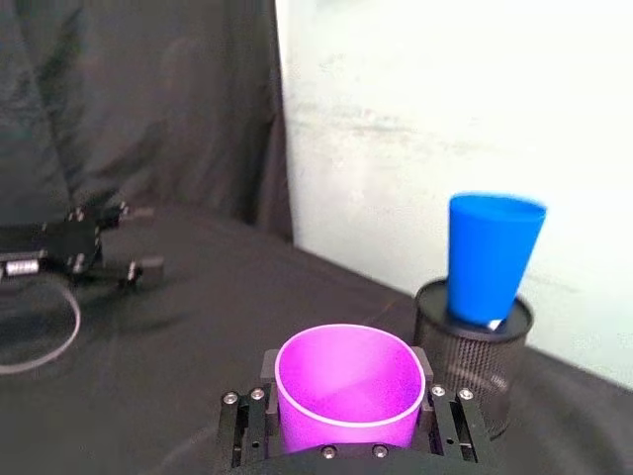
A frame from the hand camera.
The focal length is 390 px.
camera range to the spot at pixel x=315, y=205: 102 centimeters
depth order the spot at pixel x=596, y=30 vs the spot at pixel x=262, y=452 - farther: the spot at pixel x=596, y=30
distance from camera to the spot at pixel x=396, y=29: 72 centimeters
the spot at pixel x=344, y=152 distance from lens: 89 centimeters
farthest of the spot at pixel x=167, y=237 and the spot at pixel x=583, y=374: the spot at pixel x=167, y=237
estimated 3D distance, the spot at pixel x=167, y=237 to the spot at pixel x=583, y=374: 61 centimeters
